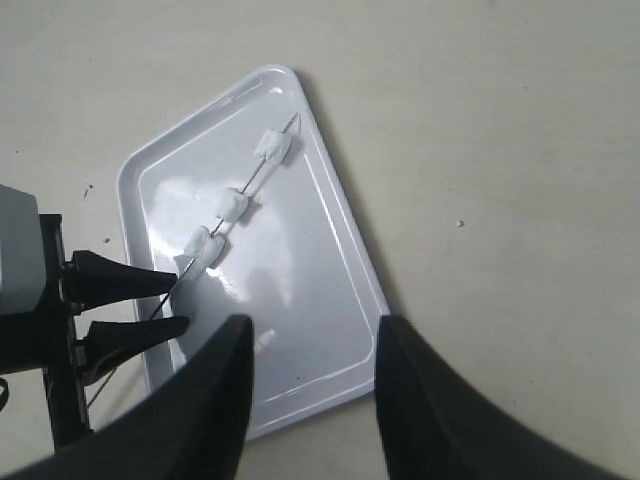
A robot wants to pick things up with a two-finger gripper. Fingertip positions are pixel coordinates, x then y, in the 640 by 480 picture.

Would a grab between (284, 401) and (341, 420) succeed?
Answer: No

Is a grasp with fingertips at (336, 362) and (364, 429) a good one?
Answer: Yes

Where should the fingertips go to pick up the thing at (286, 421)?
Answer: [[305, 377], [319, 446]]

